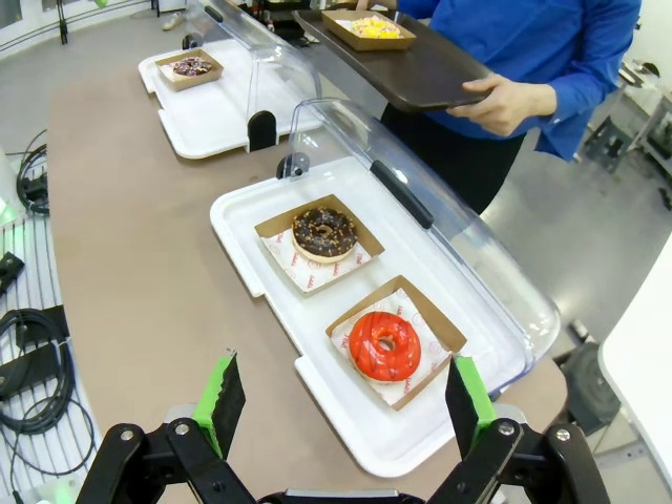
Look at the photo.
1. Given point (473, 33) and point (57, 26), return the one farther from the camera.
point (57, 26)
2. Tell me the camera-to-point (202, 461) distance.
roughly 7.9 cm
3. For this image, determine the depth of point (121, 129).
roughly 65.2 cm
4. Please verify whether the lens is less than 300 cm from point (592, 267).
yes
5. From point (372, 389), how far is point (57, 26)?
roughly 442.1 cm
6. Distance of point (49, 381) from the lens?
roughly 48.5 cm
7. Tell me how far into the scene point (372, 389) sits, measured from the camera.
roughly 43.8 cm
